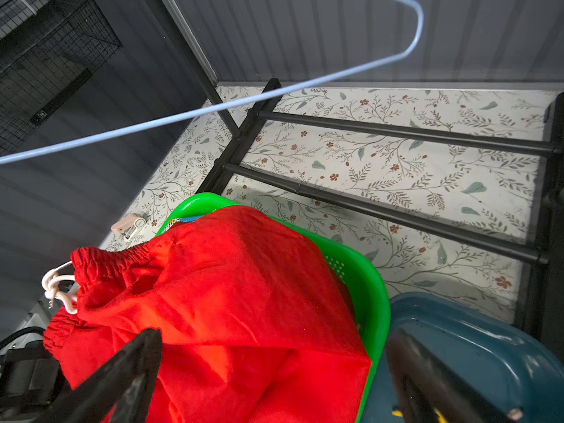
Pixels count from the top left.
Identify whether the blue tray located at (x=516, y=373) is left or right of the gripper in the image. right
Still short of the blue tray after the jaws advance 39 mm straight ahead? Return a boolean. true
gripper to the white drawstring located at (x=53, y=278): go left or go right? left
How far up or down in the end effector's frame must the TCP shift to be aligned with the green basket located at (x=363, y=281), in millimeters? down by 105 mm
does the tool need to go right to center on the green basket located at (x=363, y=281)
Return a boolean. true
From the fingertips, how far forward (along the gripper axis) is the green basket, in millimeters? approximately 148 mm
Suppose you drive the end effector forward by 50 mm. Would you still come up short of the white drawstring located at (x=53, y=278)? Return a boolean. true
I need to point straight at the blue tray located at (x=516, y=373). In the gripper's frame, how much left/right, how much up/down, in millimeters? right by 254 mm, down by 172 mm
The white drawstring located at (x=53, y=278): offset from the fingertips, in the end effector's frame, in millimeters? left by 223 mm, down by 75 mm, forward by 116 mm
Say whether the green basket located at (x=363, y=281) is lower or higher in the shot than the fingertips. higher
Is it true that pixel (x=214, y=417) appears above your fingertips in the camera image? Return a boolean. false
